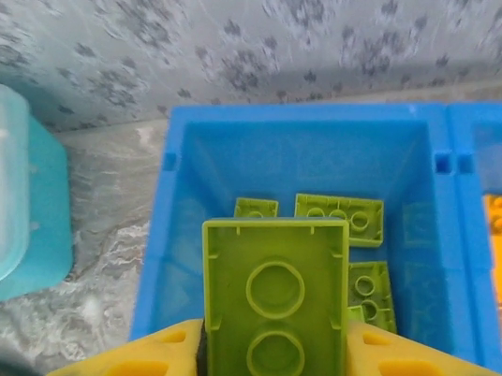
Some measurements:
In the gripper frame, what is the left/right and up/down move toward the long brick at (276, 287)?
right 0.001 m / up 0.019 m

What's the z-distance of the long brick at (276, 287) from the camera?
0.084 m

